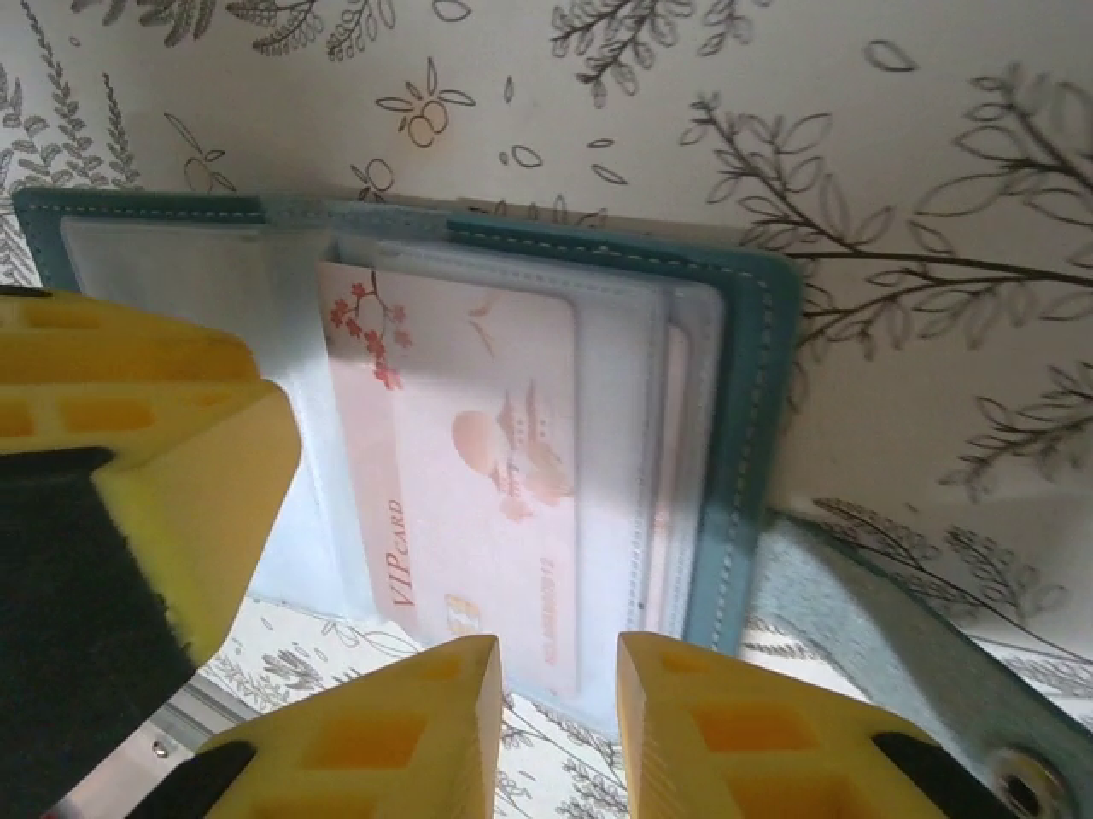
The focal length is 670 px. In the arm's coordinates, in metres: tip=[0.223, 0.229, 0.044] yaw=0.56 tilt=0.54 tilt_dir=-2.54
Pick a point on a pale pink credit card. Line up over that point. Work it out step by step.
Pale pink credit card: at (453, 374)
Going straight down, the gripper lands at: (647, 543)
Gap right in the image ≈ -0.036 m
Gap up in the image ≈ 0.027 m
Image right, in the arm's axes = (cos(yaw), sin(yaw)) = (cos(0.56), sin(0.56)) = (0.847, 0.531)
Image up, in the arm's axes = (-sin(yaw), cos(yaw)) = (-0.531, 0.847)
Move = gap right × image right + gap up × image up = -0.036 × (0.847, 0.531) + 0.027 × (-0.531, 0.847) = (-0.045, 0.004) m
Goal = tip + move = (0.223, 0.229) + (-0.045, 0.004) = (0.178, 0.233) m
Length of the move = √((-0.045)² + 0.004²) = 0.045 m
Already lined up (within 0.02 m)? 0.045 ≥ 0.02, so no
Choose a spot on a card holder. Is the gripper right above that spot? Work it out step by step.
Card holder: at (226, 263)
Going straight down, the gripper lands at: (647, 543)
Gap right in the image ≈ -0.085 m
Gap up in the image ≈ 0.043 m
Image right, in the arm's axes = (cos(yaw), sin(yaw)) = (cos(0.56), sin(0.56)) = (0.847, 0.531)
Image up, in the arm's axes = (-sin(yaw), cos(yaw)) = (-0.531, 0.847)
Move = gap right × image right + gap up × image up = -0.085 × (0.847, 0.531) + 0.043 × (-0.531, 0.847) = (-0.095, -0.009) m
Goal = tip + move = (0.223, 0.229) + (-0.095, -0.009) = (0.128, 0.220) m
Length of the move = √((-0.095)² + (-0.009)²) = 0.095 m
Lined up (within 0.02 m)? 0.095 ≥ 0.02, so no
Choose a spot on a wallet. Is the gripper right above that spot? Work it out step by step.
Wallet: at (537, 408)
Going straight down, the gripper lands at: (647, 543)
Gap right in the image ≈ -0.020 m
Gap up in the image ≈ 0.023 m
Image right, in the arm's axes = (cos(yaw), sin(yaw)) = (cos(0.56), sin(0.56)) = (0.847, 0.531)
Image up, in the arm's axes = (-sin(yaw), cos(yaw)) = (-0.531, 0.847)
Move = gap right × image right + gap up × image up = -0.020 × (0.847, 0.531) + 0.023 × (-0.531, 0.847) = (-0.029, 0.009) m
Goal = tip + move = (0.223, 0.229) + (-0.029, 0.009) = (0.194, 0.238) m
Length of the move = √((-0.029)² + 0.009²) = 0.030 m
Lined up (within 0.02 m)? 0.030 ≥ 0.02, so no
